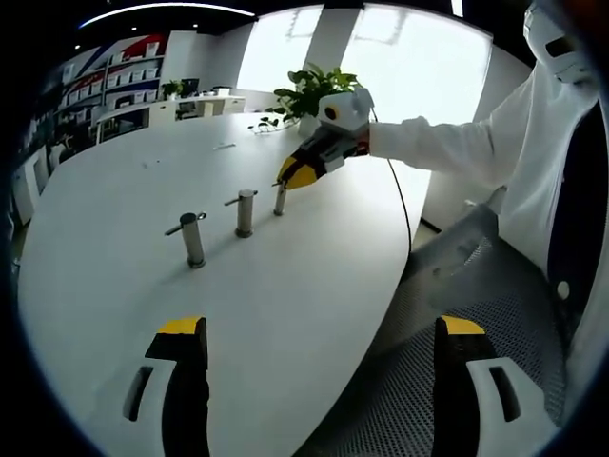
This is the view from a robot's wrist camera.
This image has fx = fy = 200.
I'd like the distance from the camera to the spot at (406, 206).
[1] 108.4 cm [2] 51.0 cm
2
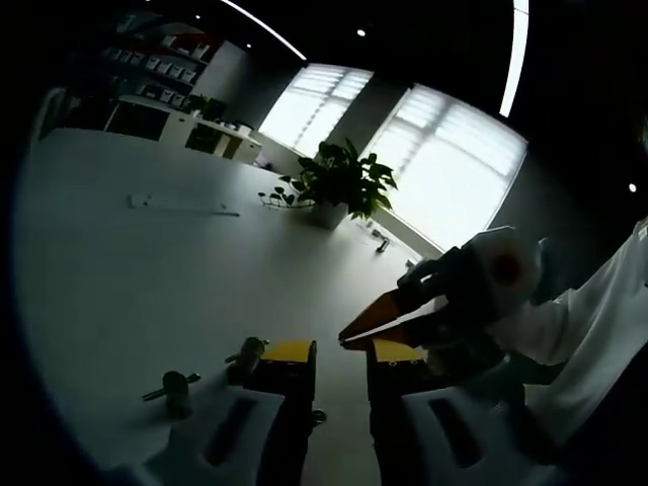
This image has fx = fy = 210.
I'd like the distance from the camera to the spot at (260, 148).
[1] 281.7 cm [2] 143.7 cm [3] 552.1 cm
1
